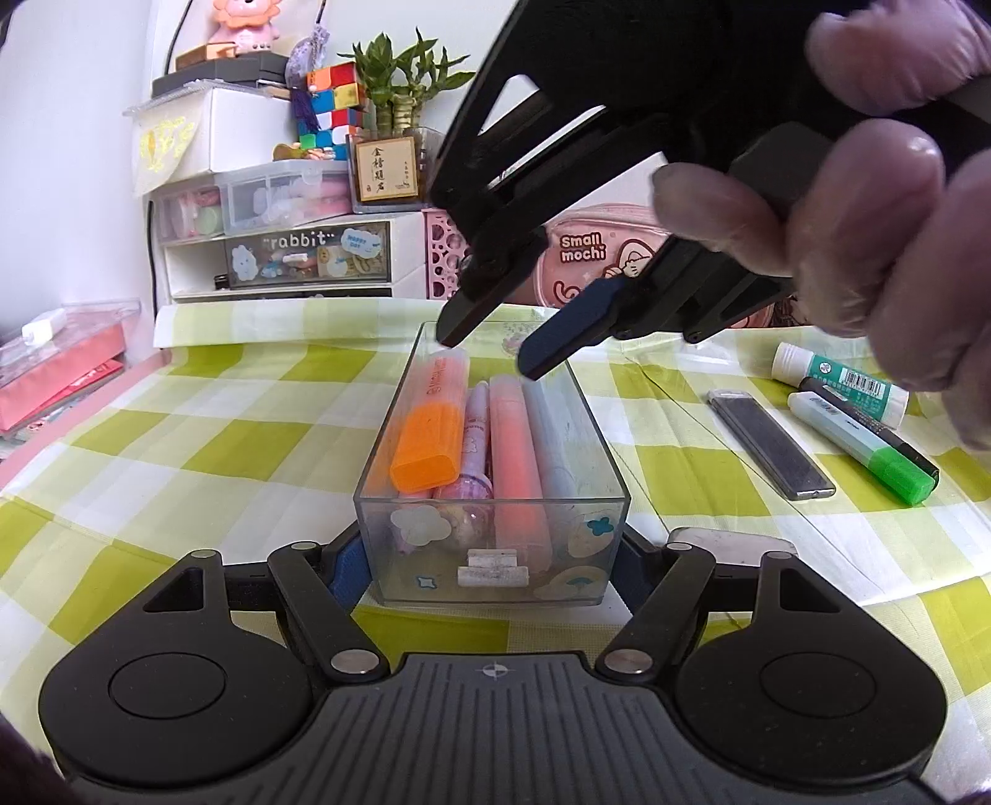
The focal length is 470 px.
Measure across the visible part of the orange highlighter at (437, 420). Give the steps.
Actual span ~ 2.3 cm
Opposite edges: (406, 418), (463, 423)
Span in pixels = sqrt((463 - 406)**2 + (423 - 418)**2) = 57 px
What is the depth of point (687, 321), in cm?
15.5
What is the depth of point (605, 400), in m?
0.271
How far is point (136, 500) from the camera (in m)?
0.170
